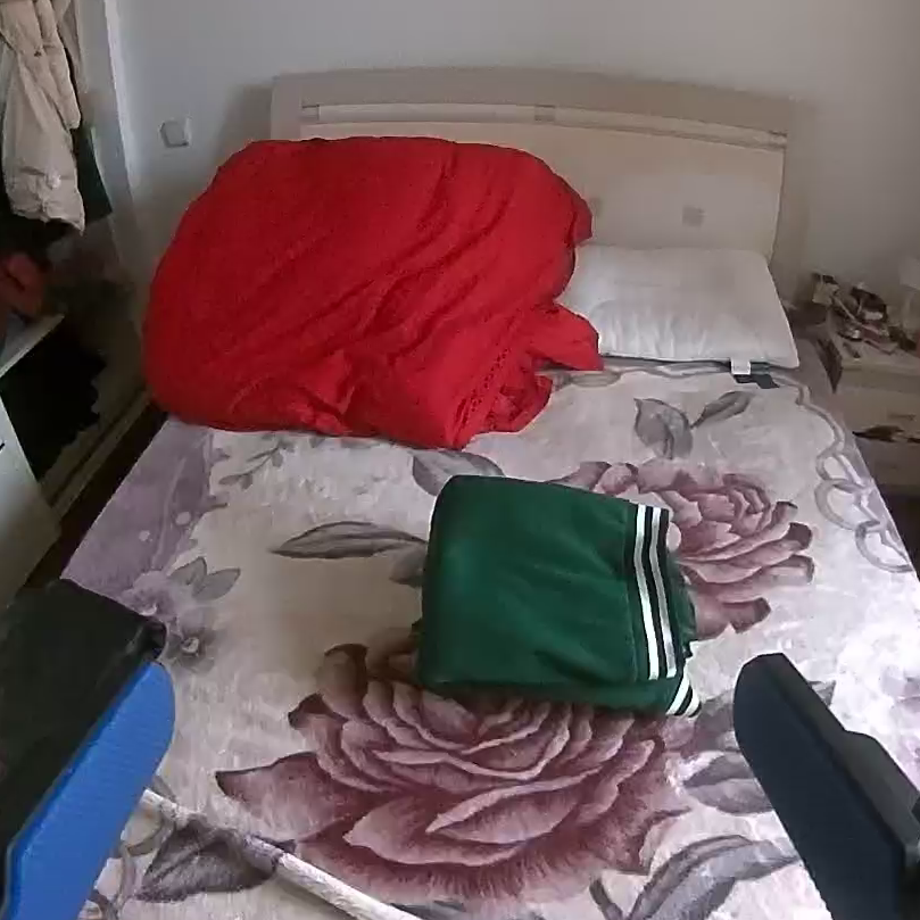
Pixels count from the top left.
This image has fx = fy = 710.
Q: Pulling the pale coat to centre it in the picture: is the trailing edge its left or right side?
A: left
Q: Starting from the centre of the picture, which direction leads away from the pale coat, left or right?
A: right
